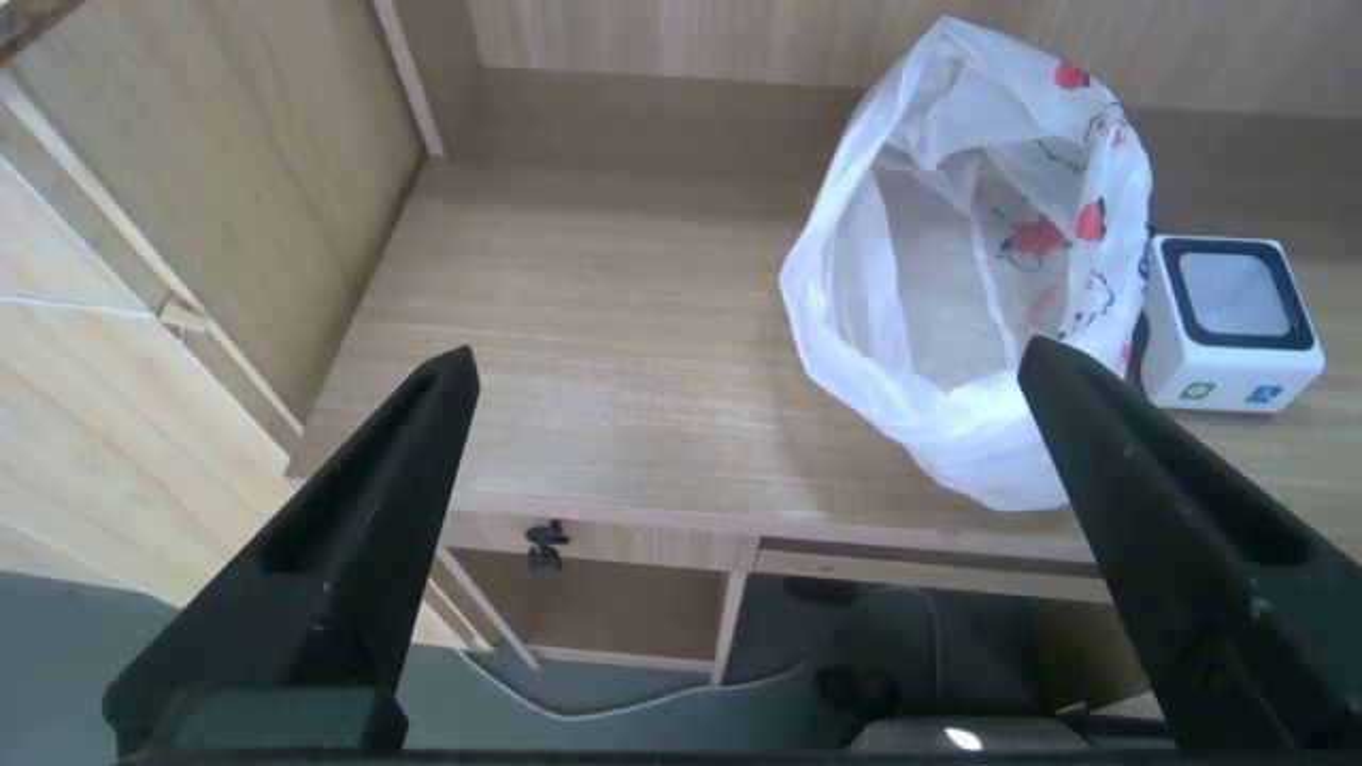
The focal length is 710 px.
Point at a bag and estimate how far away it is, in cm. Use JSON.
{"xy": [967, 252], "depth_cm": 57.1}
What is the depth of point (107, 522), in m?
0.726
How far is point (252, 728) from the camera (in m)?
0.065
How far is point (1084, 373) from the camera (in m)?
0.113
